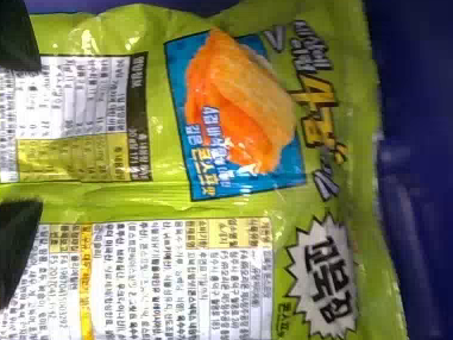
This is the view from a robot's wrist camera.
the green snack bag camera range - 18 cm
the white starburst label max extent - 5 cm
